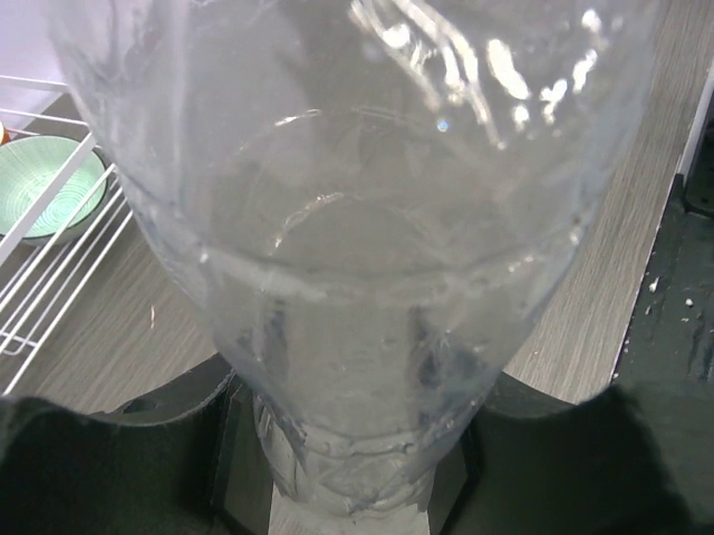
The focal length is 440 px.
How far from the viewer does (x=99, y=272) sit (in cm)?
42.8

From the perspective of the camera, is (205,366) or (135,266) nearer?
(205,366)

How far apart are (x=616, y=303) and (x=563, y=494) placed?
0.37 metres

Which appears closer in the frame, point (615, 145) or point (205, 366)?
point (205, 366)

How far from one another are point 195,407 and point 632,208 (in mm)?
447

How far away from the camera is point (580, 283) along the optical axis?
37.8cm

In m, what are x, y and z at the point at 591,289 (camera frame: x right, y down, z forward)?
(0.201, 0.017, 0.374)

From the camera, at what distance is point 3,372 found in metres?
0.38

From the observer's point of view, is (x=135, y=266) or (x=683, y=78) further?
(x=683, y=78)

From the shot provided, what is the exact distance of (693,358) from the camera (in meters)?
0.34

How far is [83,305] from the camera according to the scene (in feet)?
1.35

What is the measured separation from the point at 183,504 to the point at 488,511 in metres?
0.05

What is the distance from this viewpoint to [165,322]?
0.40 m

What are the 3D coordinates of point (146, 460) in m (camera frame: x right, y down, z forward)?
(-0.025, 0.022, 0.051)

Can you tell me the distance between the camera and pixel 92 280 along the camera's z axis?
1.392ft

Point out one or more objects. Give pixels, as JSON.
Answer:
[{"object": "plain clear bottle", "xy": [357, 256]}]

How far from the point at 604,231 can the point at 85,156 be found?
45.4 centimetres

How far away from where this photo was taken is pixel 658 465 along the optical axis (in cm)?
3.4
